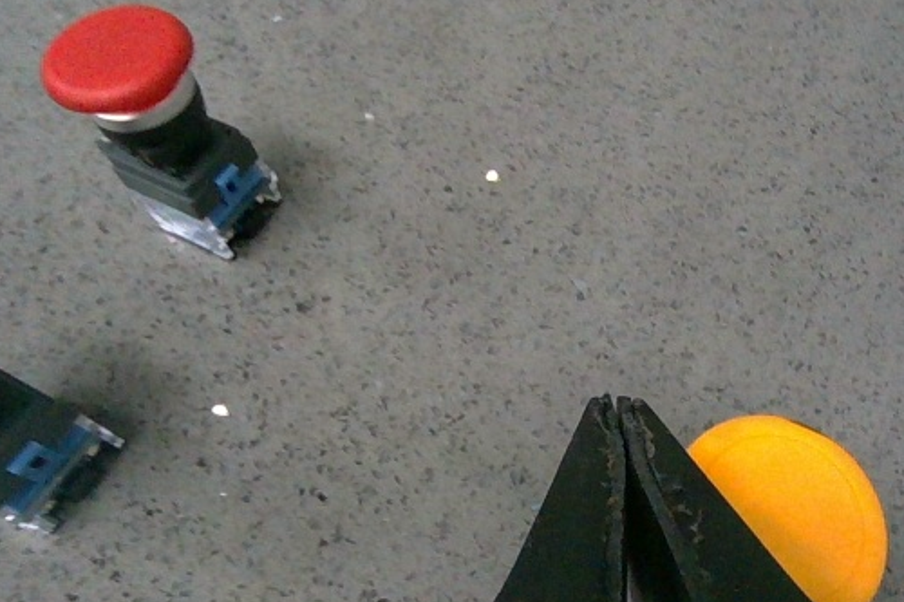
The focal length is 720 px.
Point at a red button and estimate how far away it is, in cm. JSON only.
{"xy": [120, 58], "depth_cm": 18.8}
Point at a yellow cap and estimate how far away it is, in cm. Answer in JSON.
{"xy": [798, 489], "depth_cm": 12.8}
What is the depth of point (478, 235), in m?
0.247
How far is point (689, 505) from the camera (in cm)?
7.5
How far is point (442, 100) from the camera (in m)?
0.280
